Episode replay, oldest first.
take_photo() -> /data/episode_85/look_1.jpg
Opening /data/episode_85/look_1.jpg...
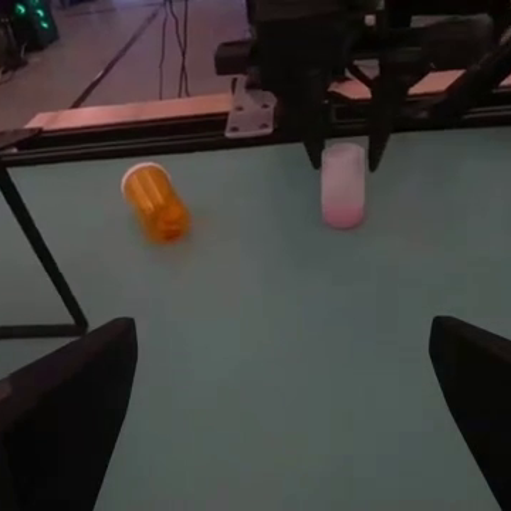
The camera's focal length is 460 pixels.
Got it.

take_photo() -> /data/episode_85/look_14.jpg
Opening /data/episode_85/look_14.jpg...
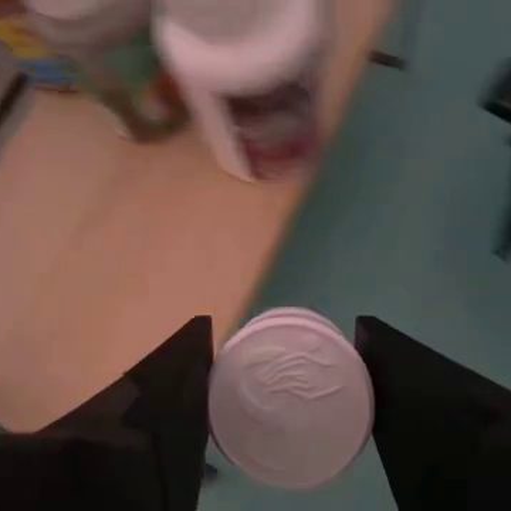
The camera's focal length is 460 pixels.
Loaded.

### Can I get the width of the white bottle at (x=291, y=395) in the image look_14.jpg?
About 3.1 centimeters

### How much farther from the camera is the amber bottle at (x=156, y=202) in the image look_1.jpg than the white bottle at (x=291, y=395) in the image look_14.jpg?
28.9 centimeters

